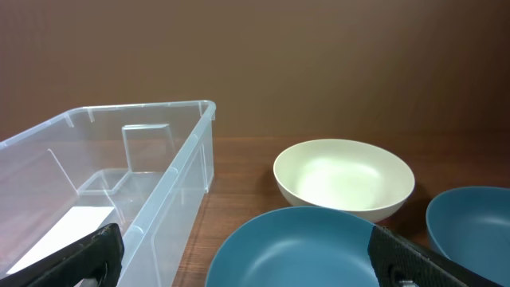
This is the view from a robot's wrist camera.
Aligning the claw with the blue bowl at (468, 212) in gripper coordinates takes 27.3 centimetres to the right and 14.5 centimetres down.
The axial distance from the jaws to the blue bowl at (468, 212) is 19.0 centimetres.
